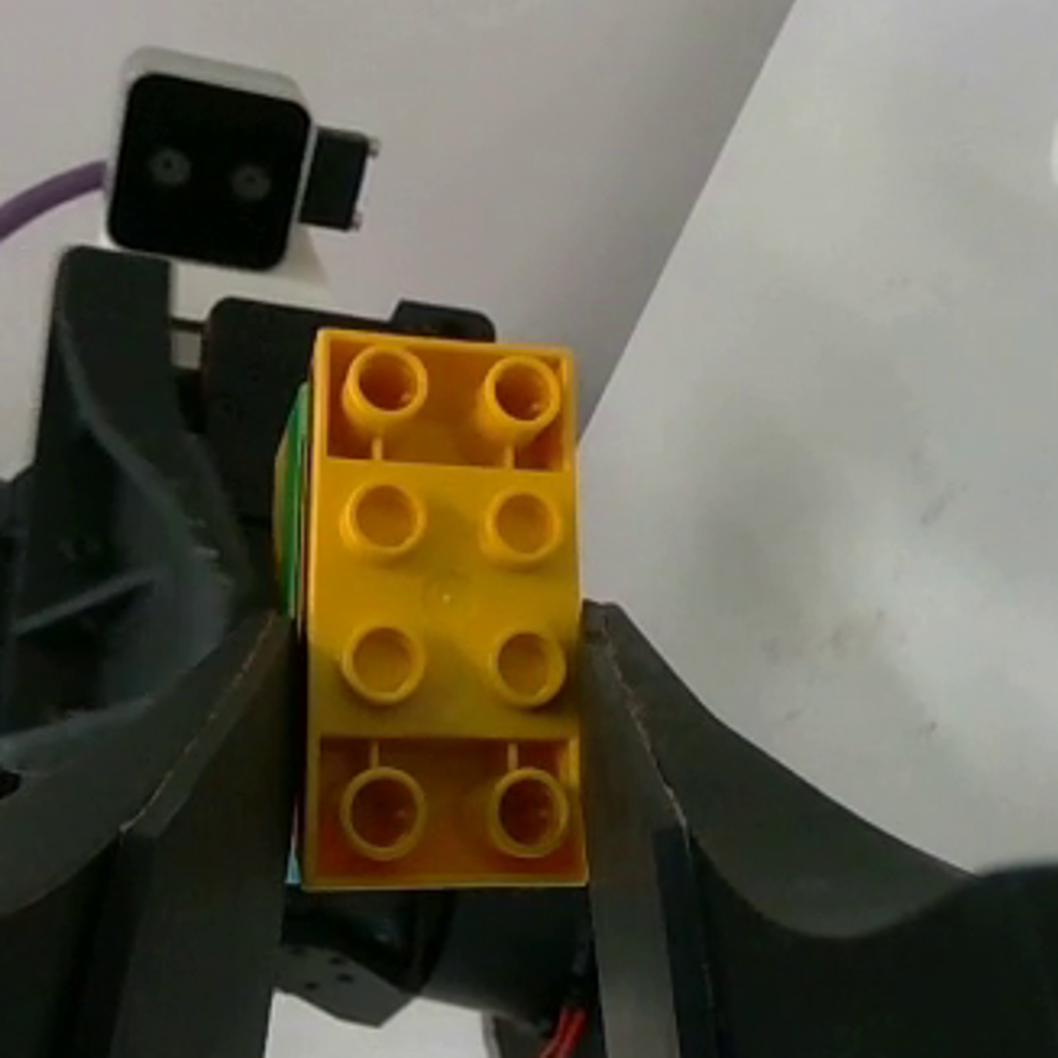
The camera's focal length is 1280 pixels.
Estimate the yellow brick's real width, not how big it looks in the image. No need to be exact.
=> Somewhere near 30 millimetres.
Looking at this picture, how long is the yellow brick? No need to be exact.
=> It's 61 millimetres long.
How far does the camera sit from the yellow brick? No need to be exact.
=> 143 millimetres or so.
